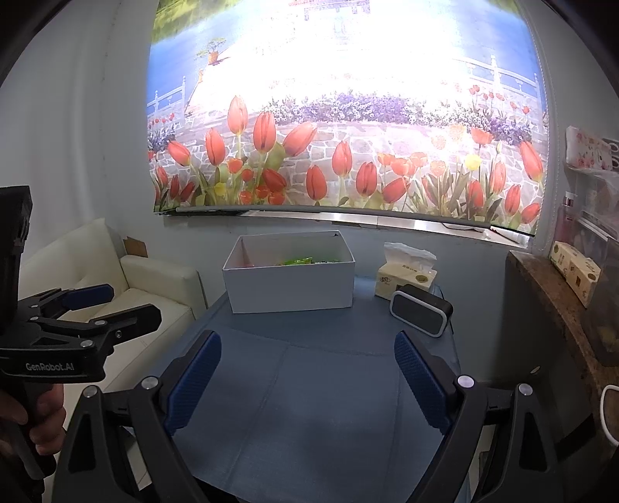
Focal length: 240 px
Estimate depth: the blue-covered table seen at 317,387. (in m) 0.361 m.
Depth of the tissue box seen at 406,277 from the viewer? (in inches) 20.3 in, roughly.
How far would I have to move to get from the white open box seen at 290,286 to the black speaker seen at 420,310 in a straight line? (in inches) Approximately 11.1 in.
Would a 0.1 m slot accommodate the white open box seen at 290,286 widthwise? No.
